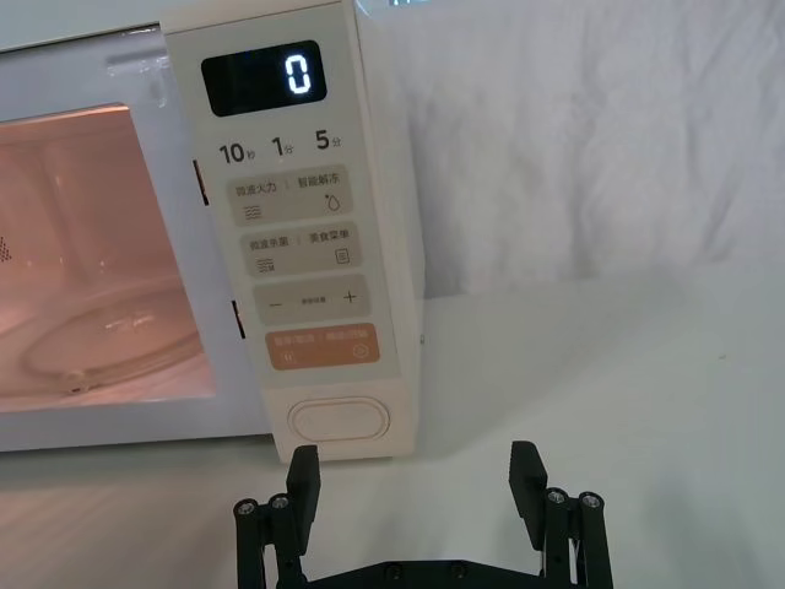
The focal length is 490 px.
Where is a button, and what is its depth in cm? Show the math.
Pixel: (361, 417)
Edges: (290, 422), (389, 417)
Size in pixels = sqrt((389 - 290)^2 + (422 - 417)^2) = 99 px
True size ≈ 5.6 cm
Depth = focal length * true size / size in pixels = 490 * 5.6 / 99 = 27.7 cm
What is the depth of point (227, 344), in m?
0.264
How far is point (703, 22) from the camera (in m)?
0.496
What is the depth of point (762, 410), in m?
0.291
